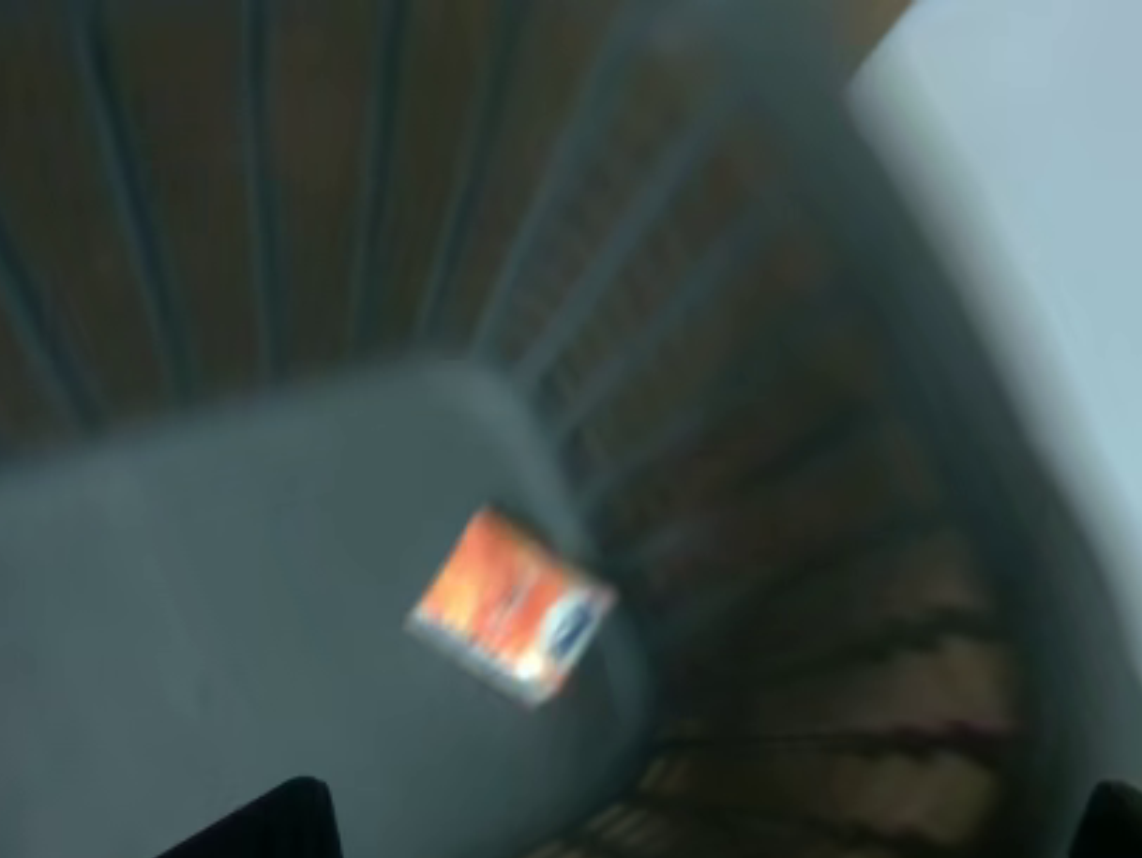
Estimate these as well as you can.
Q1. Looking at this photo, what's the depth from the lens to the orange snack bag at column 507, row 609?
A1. approximately 40.4 cm

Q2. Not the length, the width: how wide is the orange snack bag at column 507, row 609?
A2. approximately 7.2 cm

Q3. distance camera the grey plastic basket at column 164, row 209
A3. approximately 27.2 cm

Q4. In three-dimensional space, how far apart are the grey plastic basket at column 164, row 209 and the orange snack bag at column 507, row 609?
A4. approximately 20.3 cm

